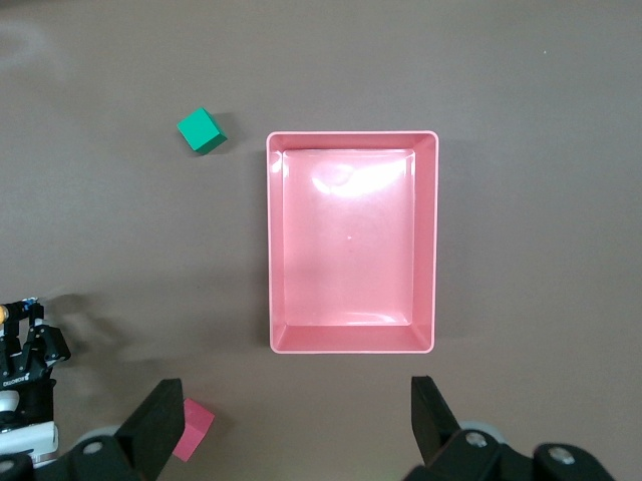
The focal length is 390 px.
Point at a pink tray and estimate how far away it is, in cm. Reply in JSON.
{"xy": [353, 194], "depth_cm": 64.1}
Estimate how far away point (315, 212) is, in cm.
64.6
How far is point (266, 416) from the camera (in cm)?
68.7
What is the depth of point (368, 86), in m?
0.62
